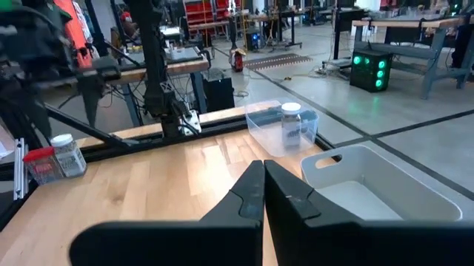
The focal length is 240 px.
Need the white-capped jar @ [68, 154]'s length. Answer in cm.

around 11.1 cm

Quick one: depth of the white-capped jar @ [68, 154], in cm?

Approximately 58.5 cm.

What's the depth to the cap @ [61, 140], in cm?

About 57.4 cm.

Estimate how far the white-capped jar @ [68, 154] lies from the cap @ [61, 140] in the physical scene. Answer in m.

Best guess: 0.037 m.

